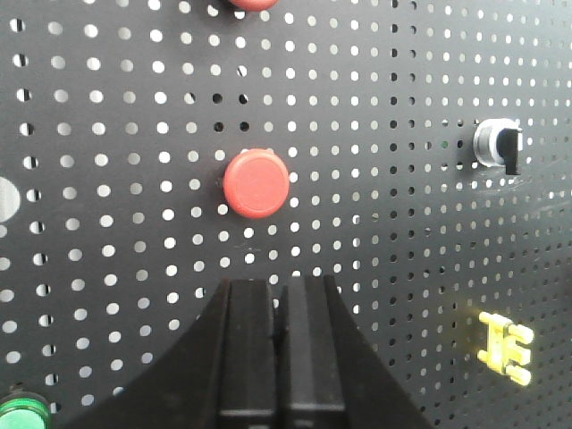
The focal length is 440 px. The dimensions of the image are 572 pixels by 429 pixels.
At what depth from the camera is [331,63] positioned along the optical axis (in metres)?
0.282

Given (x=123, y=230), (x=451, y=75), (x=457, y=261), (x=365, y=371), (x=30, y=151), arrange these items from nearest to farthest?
(x=365, y=371)
(x=30, y=151)
(x=123, y=230)
(x=451, y=75)
(x=457, y=261)

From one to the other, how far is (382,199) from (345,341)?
239mm

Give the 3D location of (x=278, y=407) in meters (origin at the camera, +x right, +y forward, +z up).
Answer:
(0.000, 0.074, -0.036)

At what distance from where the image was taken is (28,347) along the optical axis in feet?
0.736

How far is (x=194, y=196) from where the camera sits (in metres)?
0.254

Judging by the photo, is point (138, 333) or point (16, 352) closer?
point (16, 352)

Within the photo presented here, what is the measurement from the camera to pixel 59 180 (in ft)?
0.733

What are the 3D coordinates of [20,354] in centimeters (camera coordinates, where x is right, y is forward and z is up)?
(-12.9, 22.4, -8.1)

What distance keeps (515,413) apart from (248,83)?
391 mm

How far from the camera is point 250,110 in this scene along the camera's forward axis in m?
0.262

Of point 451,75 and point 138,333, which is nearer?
point 138,333

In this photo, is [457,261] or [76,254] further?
[457,261]

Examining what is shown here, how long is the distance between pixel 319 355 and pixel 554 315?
0.440m

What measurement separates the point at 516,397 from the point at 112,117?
423 millimetres

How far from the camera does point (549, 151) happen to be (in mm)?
396

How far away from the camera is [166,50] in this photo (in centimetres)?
23.8

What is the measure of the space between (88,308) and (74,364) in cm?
3.0

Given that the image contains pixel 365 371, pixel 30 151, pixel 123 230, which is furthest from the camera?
pixel 123 230

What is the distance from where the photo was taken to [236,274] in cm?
27.1

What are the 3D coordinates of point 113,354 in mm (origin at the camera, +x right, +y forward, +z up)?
(-89, 243, -88)

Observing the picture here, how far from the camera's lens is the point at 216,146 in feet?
0.840

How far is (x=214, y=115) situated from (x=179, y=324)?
123 millimetres
